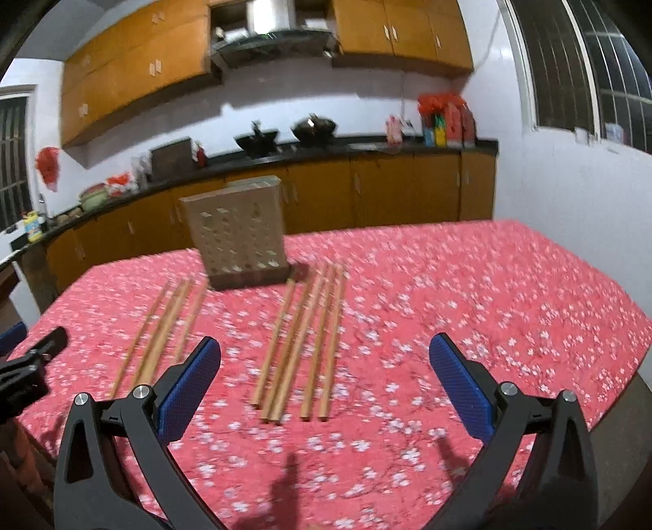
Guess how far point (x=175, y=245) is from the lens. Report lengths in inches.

57.1in, roughly.

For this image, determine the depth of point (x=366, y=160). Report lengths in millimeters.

It's 1390mm away.

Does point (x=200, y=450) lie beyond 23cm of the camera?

no

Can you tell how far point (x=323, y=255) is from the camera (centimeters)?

It's about 42.7cm away.

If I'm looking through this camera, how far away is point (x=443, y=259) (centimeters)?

37.9cm, roughly.

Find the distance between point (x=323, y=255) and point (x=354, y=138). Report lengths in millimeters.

Around 1725mm.

